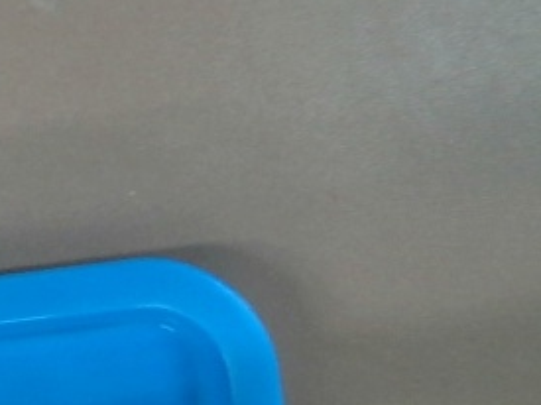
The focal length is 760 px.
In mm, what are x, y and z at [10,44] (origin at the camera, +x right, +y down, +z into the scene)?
(-81, -50, 228)

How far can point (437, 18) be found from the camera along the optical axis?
242 millimetres

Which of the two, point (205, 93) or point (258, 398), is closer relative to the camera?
point (258, 398)

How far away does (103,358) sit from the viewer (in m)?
0.23

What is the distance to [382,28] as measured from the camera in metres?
0.24

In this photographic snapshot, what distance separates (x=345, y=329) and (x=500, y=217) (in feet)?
0.19

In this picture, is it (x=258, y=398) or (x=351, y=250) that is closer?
(x=258, y=398)

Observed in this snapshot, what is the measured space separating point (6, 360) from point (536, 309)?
166 mm

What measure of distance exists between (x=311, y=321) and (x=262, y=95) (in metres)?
0.07

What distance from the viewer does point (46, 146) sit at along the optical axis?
0.759 feet

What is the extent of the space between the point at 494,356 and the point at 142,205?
0.390 ft

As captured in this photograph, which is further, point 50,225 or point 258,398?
point 50,225

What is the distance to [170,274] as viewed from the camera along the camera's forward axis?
208mm

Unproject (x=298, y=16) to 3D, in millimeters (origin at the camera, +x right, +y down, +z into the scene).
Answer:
(8, -57, 237)

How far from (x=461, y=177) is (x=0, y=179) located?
143 millimetres

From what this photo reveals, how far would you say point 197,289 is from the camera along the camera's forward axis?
0.685 feet

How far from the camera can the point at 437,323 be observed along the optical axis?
24.8 cm

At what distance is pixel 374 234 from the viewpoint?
244 millimetres

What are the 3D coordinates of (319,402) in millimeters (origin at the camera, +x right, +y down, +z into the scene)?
(15, 63, 246)

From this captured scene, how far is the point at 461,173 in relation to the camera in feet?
0.81

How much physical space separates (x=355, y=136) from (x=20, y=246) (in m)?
0.11
